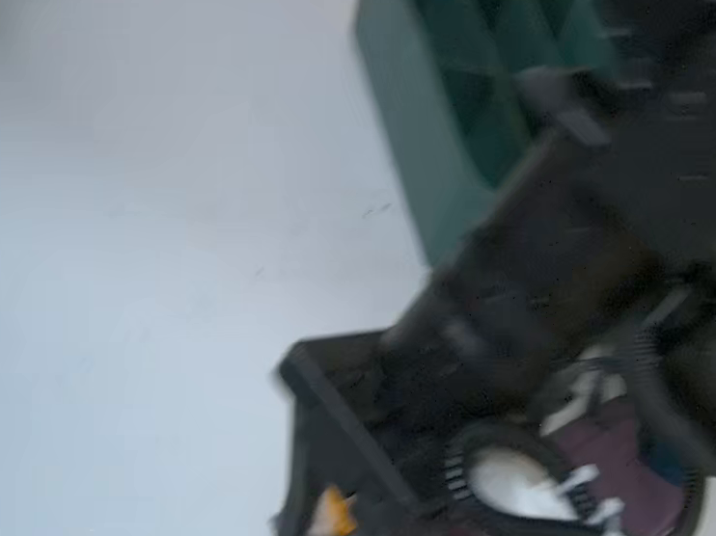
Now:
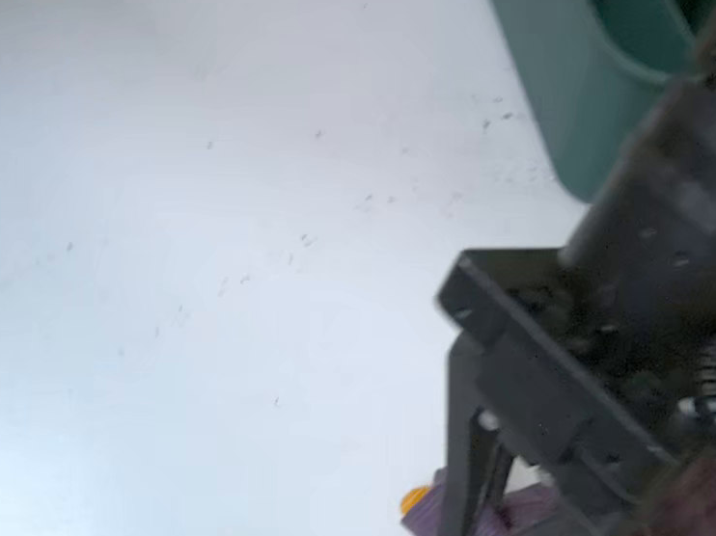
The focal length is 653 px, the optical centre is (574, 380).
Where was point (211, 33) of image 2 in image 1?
[118, 110]
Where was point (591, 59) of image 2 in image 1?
[456, 183]
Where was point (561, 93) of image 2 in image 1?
[431, 201]
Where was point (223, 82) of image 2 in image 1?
[128, 156]
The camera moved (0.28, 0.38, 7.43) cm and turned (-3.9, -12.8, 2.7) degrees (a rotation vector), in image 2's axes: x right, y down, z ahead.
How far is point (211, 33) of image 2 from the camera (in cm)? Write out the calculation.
Match in image 1: (118, 110)
Lens distortion: small, but non-square pixels can throw off triangulation
Depth by eye: about 30.0 cm
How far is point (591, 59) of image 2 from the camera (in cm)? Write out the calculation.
Match in image 1: (456, 183)
Lens distortion: small, but non-square pixels can throw off triangulation
Depth by eye: about 26.3 cm
